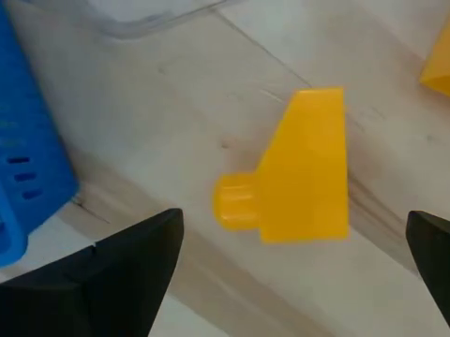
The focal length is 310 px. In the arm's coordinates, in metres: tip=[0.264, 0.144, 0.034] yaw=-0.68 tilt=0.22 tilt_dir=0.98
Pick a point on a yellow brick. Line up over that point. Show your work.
Yellow brick: at (302, 168)
Where the gripper would land: (295, 211)
Error right in the picture ≈ 0.003 m
Error up in the picture ≈ 0.018 m
Picture right, in the arm's axes = (cos(yaw), sin(yaw)) = (cos(-0.68), sin(-0.68)) = (0.778, -0.629)
Picture up, in the arm's axes = (-sin(yaw), cos(yaw)) = (0.629, 0.778)
Move = error right · picture right + error up · picture up = 0.003 · (0.778, -0.629) + 0.018 · (0.629, 0.778) = (0.014, 0.012) m
Goal = tip + move = (0.264, 0.144) + (0.014, 0.012) = (0.278, 0.156) m
Length of the move = √(0.014² + 0.012²) = 0.018 m
Lined up before moving (within 0.02 m)? 0.018 < 0.02, so yes
